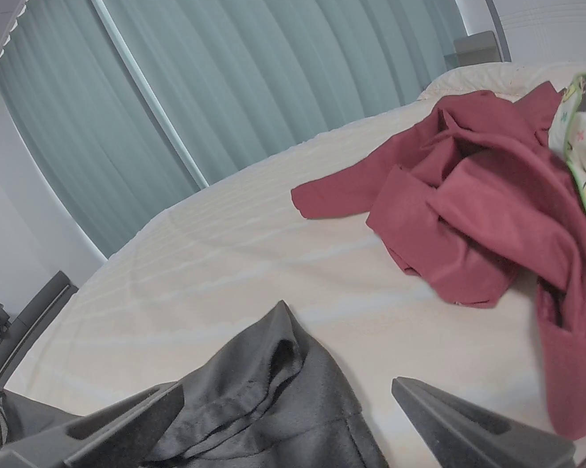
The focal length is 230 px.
camera depth of the point at 411,418 (centimetres) = 7
the point at 358,102 camera distance (centimetres) = 118
foreground pick, the point at 96,153 vs the point at 218,371 = point at 218,371
measured depth of the point at 153,319 (centimetres) = 26
deeper of the point at 180,124 and the point at 217,454 = point at 180,124
